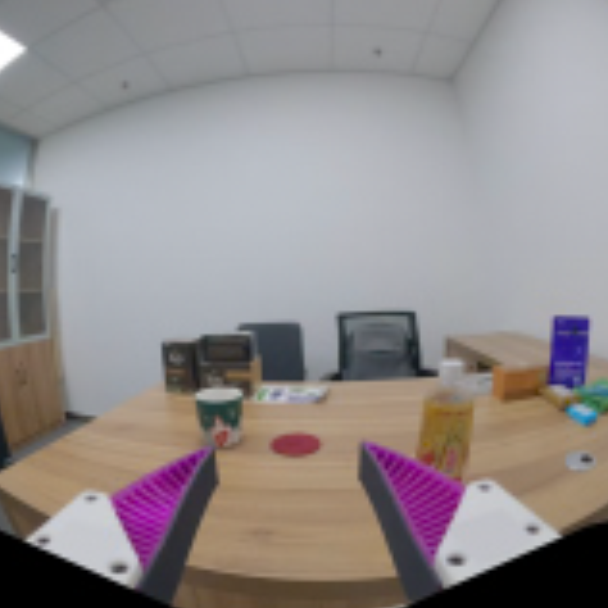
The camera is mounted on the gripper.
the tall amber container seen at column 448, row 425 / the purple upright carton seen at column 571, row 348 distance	60.3 centimeters
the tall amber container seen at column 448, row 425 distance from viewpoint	32.8 centimeters
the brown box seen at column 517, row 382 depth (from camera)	66.8 centimeters
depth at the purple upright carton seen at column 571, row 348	63.5 centimeters
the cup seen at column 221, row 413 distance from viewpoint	53.7 centimeters
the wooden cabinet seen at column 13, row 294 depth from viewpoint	167.9 centimeters
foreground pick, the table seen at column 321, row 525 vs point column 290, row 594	Point column 290, row 594
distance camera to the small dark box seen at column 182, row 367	86.8 centimeters
